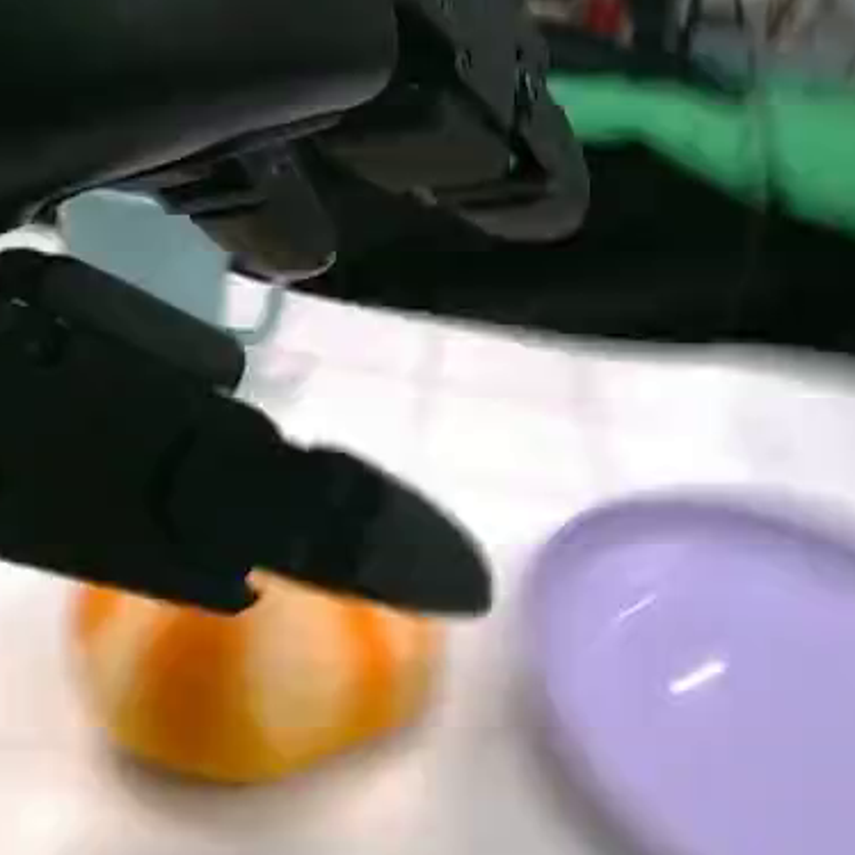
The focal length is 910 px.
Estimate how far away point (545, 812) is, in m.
0.245
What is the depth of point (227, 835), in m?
0.224
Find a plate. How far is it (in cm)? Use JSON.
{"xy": [812, 689], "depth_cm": 29.3}
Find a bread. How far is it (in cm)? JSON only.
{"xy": [250, 680], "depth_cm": 23.2}
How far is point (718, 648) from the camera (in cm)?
30.5
